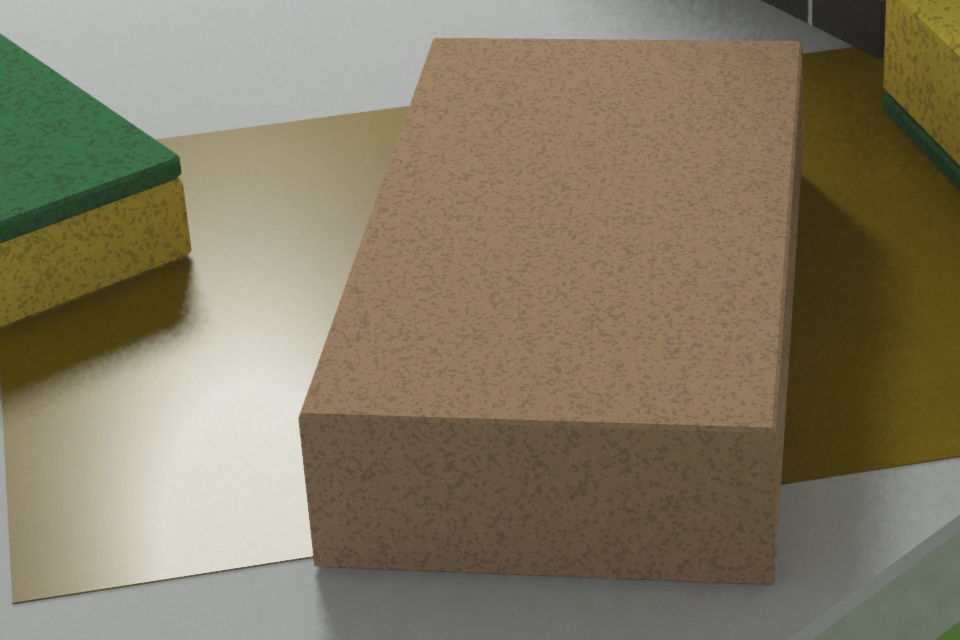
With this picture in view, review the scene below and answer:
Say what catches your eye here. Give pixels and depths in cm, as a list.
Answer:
- box (569, 318): 55.5 cm

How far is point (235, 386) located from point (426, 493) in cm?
9.4

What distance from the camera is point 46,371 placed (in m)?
0.62

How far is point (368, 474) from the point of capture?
1.750 feet

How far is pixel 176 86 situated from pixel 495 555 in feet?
0.87

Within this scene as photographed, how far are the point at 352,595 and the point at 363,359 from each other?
5.0cm

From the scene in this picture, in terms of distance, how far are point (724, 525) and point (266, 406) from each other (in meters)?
0.13

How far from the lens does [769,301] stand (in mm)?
557

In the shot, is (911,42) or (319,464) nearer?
(319,464)

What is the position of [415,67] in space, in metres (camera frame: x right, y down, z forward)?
(-0.019, -0.075, 0.760)

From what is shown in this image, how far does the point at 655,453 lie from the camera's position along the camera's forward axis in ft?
1.71

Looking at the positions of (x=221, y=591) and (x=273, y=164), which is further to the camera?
(x=273, y=164)

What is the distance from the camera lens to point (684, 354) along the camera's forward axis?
0.54 meters

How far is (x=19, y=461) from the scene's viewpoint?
59.0 cm

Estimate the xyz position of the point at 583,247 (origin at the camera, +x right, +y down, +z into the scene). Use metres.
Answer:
(0.024, -0.016, 0.581)

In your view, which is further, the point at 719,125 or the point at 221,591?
the point at 719,125

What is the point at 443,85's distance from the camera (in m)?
0.66

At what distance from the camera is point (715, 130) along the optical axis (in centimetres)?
62.7
